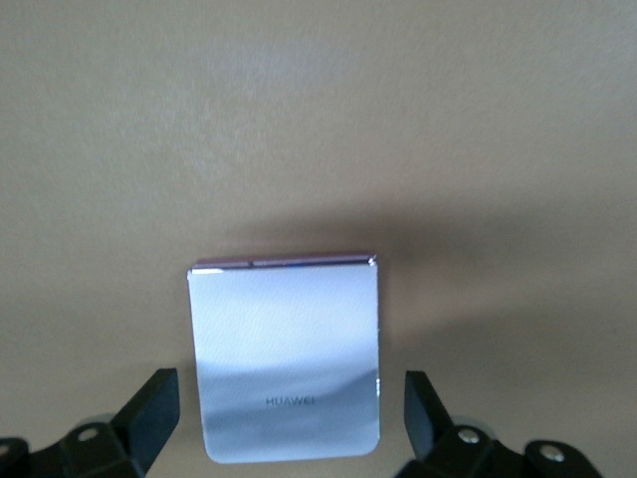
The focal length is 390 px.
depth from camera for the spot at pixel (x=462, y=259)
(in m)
around 0.164 meters
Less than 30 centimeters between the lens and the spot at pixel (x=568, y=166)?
yes
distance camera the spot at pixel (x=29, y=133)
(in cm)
around 15.7 centimeters
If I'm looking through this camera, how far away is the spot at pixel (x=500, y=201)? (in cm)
around 16.0 centimeters
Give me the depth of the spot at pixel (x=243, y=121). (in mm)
around 155 millimeters
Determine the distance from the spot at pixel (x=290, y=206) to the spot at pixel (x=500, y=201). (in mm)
around 88 millimeters
